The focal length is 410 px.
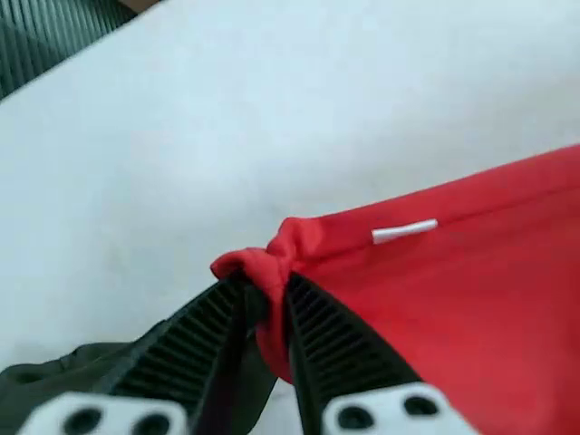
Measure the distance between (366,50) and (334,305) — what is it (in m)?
0.190

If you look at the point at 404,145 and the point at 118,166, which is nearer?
the point at 404,145

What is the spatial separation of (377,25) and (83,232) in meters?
0.243

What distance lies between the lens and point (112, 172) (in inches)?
11.63

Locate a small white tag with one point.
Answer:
(405,231)

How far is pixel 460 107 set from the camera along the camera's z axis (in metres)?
0.227

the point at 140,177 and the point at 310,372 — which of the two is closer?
the point at 310,372

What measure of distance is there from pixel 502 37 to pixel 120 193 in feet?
0.848

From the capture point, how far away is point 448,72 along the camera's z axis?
0.758 feet

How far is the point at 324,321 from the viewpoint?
10.4 centimetres

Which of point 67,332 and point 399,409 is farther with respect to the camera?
point 67,332

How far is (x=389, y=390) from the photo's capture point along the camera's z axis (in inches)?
3.06

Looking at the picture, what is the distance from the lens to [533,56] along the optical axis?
0.218m

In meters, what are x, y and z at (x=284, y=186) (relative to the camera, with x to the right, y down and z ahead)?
(-0.004, -0.020, 0.253)

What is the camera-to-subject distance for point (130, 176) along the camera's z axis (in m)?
0.290

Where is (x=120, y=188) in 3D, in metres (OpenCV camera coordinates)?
(-0.120, -0.021, 0.292)

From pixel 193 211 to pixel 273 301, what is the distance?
0.528 ft

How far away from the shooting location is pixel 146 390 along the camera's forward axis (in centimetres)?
8.1
